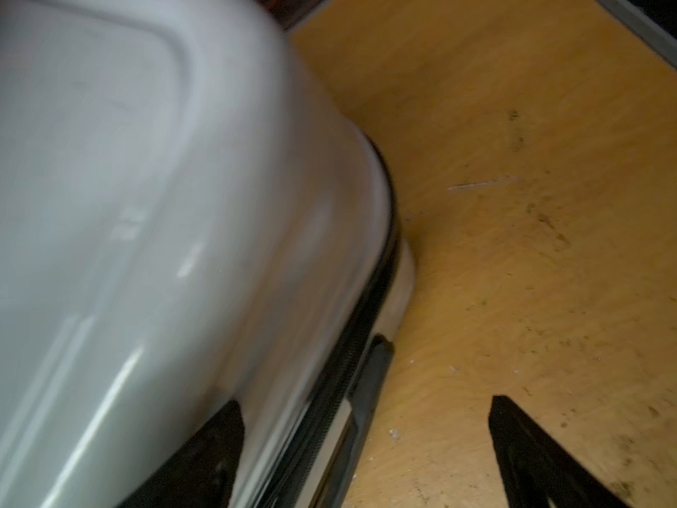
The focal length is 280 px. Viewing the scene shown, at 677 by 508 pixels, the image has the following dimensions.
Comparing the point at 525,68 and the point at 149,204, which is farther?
the point at 525,68

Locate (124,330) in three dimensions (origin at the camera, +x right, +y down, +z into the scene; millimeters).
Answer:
(-58, 19, 82)

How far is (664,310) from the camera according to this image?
19.2 centimetres

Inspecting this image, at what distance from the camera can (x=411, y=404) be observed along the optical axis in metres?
0.247

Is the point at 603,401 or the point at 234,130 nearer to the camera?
the point at 234,130

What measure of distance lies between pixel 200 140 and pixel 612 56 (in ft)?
1.191

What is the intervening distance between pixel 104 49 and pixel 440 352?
264 mm

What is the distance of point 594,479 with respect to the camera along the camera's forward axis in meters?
0.059

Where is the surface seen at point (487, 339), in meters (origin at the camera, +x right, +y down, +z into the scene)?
(0.127, 0.068, 0.233)

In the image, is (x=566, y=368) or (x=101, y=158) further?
(x=566, y=368)

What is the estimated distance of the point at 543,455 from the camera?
6.6cm

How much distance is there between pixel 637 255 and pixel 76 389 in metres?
0.329

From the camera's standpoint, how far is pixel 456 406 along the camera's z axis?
232mm

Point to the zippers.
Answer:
(331, 396)

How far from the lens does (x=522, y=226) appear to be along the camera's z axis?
0.795 feet

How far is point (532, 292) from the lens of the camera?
0.228 m

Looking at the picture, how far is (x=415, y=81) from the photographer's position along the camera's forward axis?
323 mm

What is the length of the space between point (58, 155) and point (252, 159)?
0.201 ft
